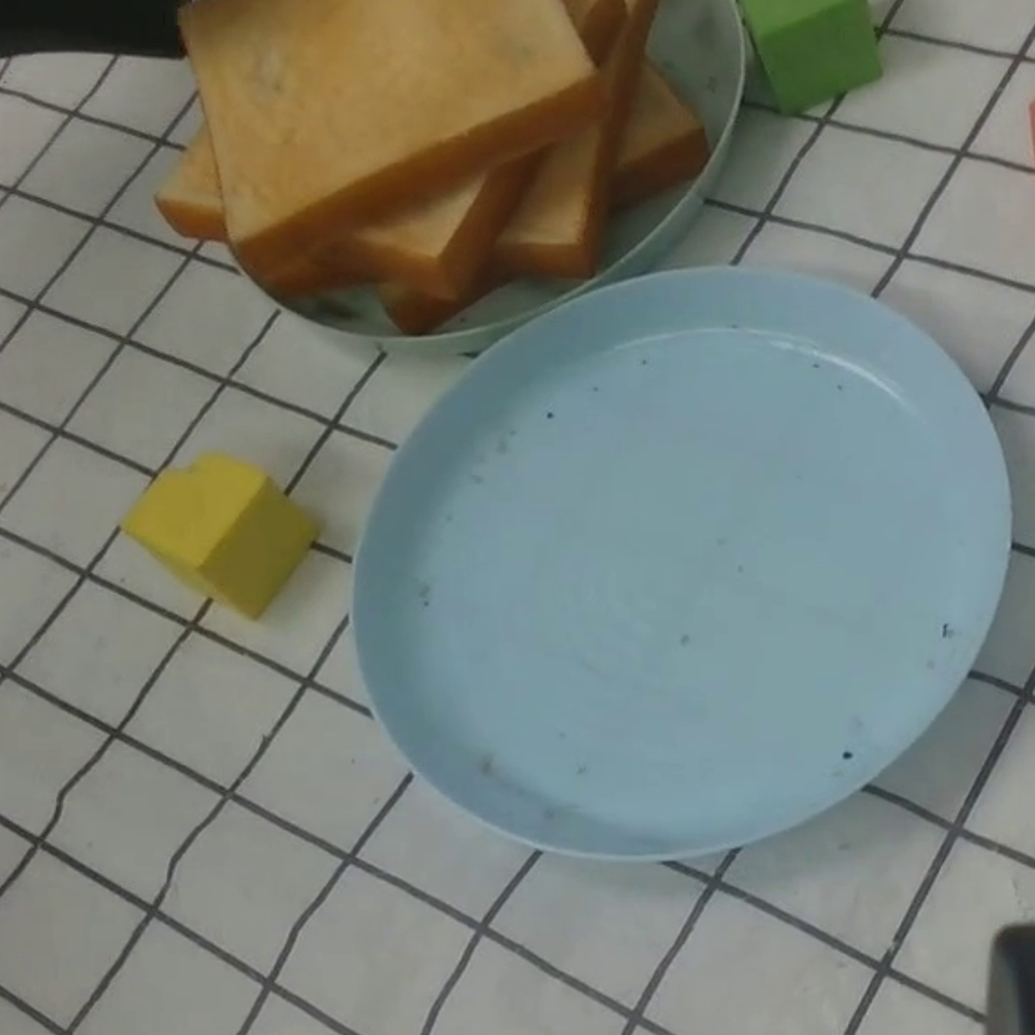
Question: Estimate the yellow block's real width, not how big it looks in the image.
(A) 2 inches
(B) 4 inches
Answer: A

